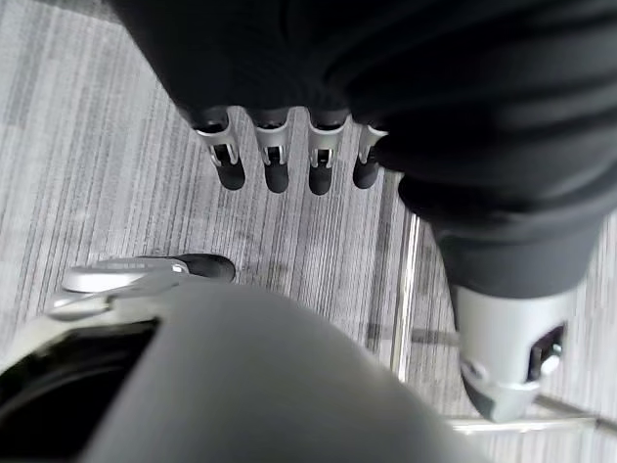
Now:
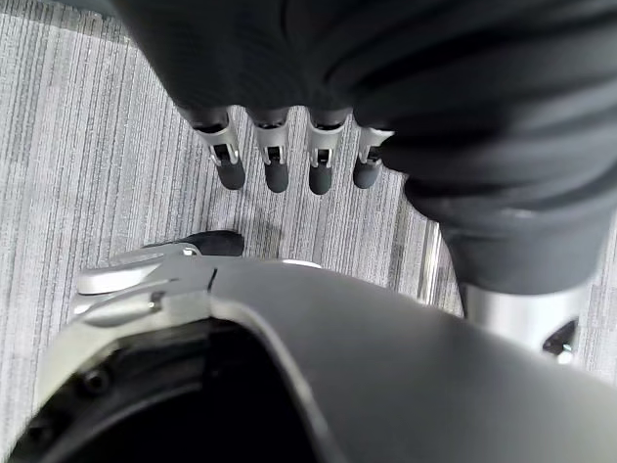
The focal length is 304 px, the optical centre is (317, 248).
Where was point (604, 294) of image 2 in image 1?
[600, 284]
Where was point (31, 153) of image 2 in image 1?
[26, 116]
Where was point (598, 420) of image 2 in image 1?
out of view
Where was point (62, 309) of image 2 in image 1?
[42, 268]
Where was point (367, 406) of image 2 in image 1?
out of view
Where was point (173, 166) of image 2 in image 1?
[160, 135]
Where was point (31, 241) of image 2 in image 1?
[18, 199]
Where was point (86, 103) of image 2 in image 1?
[81, 74]
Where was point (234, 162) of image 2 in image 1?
on the gripper
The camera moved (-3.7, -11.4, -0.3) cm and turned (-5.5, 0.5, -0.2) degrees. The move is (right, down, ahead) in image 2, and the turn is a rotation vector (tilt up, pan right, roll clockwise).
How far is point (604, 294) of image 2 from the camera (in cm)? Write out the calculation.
Match in image 1: (600, 284)
Lens distortion: small
Corrected for the turn = (600, 284) rotated by (5.5, -0.5, 0.2) degrees = (593, 255)
Shift in y = 255 - 294 = -39 px
Pixels from centre = 255 - 248 = 7 px
Depth = (focal length * move down - pixels from centre * move ahead) / shift = (304 * (-11.4) - 7 * (-0.3)) / (-39) = (-3465.6 - (-2.1)) / (-39) = -3463.5 / (-39) = 88.8 cm
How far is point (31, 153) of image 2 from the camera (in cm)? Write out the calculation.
Match in image 1: (26, 116)
Lens distortion: small
Corrected for the turn = (26, 116) rotated by (5.5, -0.5, 0.2) degrees = (7, 77)
Shift in y = 77 - 153 = -76 px
Pixels from centre = 77 - 248 = -171 px
Depth = (focal length * move down - pixels from centre * move ahead) / shift = (304 * (-11.4) - (-171) * (-0.3)) / (-76) = (-3465.6 - 51.3) / (-76) = -3516.9 / (-76) = 46.3 cm
